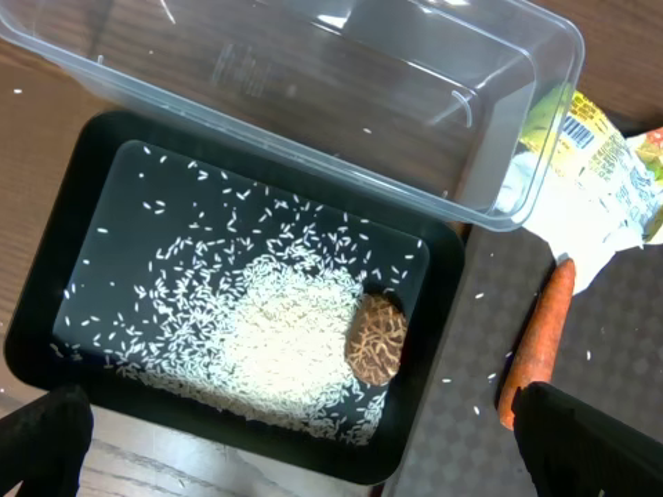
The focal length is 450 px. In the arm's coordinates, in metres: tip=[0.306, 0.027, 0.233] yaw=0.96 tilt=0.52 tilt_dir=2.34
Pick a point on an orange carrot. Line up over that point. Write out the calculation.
Orange carrot: at (539, 345)
Where the gripper would land: (269, 310)
Error right in the image ≈ 0.200 m
Error up in the image ≈ -0.025 m
Image right, in the arm's axes = (cos(yaw), sin(yaw)) = (cos(0.96), sin(0.96)) = (0.574, 0.819)
Image up, in the arm's axes = (-sin(yaw), cos(yaw)) = (-0.819, 0.574)
Move = error right × image right + error up × image up = 0.200 × (0.574, 0.819) + (-0.025) × (-0.819, 0.574) = (0.135, 0.149) m
Target = tip + move = (0.306, 0.027) + (0.135, 0.149) = (0.441, 0.176) m
Length of the move = √(0.135² + 0.149²) = 0.201 m
Lined up before the move (within 0.02 m)? 0.201 ≥ 0.02, so no
